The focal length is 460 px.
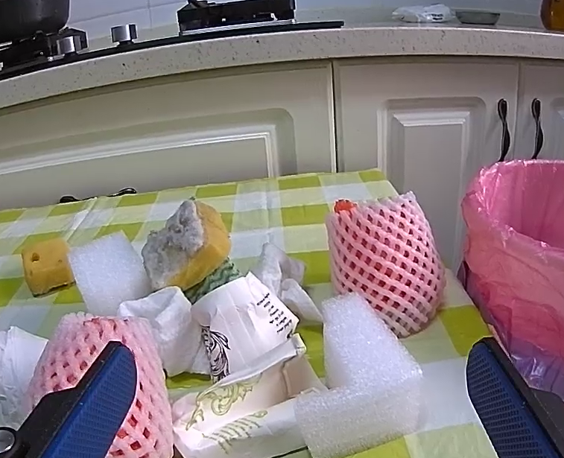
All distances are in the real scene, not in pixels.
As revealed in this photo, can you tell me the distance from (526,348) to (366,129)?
428 millimetres

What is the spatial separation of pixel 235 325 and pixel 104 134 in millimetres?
471

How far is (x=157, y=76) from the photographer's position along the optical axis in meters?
0.599

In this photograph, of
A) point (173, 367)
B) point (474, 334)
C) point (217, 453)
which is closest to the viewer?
point (217, 453)

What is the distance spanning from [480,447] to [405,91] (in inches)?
20.67

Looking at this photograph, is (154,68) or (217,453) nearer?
(217,453)

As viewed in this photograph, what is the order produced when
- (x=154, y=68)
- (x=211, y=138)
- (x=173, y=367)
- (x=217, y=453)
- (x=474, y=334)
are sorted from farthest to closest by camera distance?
(x=211, y=138), (x=154, y=68), (x=474, y=334), (x=173, y=367), (x=217, y=453)

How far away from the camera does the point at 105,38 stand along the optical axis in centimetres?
109.2

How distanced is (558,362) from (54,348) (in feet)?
1.070

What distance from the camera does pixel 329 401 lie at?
8.40 inches

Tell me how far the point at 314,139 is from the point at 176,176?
8.30 inches

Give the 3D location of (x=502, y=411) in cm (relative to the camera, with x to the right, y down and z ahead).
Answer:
(4.8, 4.0, 8.6)

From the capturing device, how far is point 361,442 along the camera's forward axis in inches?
9.11

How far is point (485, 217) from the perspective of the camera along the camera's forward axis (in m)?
0.321

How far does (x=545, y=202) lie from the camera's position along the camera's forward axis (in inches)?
17.51

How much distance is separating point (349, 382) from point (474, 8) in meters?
1.214

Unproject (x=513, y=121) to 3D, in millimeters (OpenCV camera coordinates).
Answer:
(368, -173, 653)

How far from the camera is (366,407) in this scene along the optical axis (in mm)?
219

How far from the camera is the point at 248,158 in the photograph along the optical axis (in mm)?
664

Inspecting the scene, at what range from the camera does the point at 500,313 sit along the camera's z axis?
1.043 feet

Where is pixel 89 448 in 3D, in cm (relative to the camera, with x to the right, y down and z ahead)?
(-4.1, 4.6, 8.3)

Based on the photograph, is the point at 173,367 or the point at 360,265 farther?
the point at 360,265
